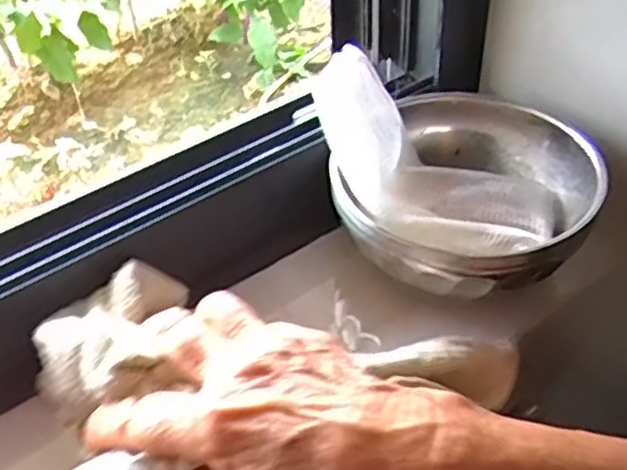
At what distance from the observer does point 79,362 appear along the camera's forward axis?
11.77 inches

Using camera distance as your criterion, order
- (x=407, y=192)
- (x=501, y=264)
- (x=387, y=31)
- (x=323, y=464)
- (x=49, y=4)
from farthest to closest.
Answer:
(x=49, y=4), (x=387, y=31), (x=407, y=192), (x=501, y=264), (x=323, y=464)

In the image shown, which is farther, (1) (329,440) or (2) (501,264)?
(2) (501,264)

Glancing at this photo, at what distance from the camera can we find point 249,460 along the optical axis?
259 millimetres

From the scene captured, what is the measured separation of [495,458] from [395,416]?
0.120ft

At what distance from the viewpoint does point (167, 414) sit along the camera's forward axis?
0.887 feet

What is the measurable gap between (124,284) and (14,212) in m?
2.268

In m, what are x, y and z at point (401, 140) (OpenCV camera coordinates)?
(0.047, -0.051, 0.393)

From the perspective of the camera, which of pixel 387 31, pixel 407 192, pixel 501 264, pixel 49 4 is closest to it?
pixel 501 264

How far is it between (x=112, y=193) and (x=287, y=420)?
0.767 ft

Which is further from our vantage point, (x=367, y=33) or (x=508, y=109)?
(x=367, y=33)

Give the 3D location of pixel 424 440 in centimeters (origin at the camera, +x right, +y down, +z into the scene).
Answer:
(3.9, 7.2, 25.5)

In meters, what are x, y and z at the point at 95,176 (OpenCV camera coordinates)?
(-0.790, -0.212, 2.607)

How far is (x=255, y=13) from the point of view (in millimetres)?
2753

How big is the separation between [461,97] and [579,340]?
0.288m

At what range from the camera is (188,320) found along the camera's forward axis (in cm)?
30.9

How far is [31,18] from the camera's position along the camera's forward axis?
265.2cm

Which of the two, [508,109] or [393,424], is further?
[508,109]

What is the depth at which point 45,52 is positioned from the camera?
8.955 feet

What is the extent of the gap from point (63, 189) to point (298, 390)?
2468 mm

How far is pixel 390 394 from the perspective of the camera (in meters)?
0.271

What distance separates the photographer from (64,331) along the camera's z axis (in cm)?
31.1

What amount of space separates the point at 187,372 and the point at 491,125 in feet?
0.737
